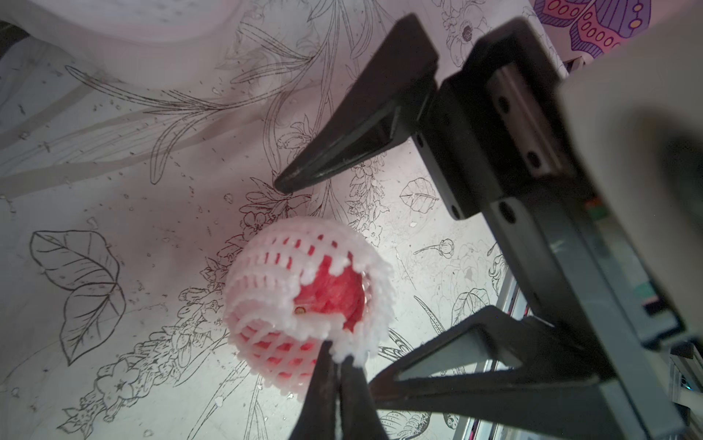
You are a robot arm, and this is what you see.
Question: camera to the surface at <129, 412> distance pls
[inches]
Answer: Depth: 5.4 in.

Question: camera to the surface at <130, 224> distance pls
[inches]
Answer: Depth: 5.6 in.

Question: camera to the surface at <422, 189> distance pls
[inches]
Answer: Depth: 9.7 in.

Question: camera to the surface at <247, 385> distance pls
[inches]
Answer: Depth: 6.4 in.

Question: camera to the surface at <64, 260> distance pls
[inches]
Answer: Depth: 5.1 in.

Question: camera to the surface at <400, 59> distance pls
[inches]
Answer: Depth: 3.4 in.

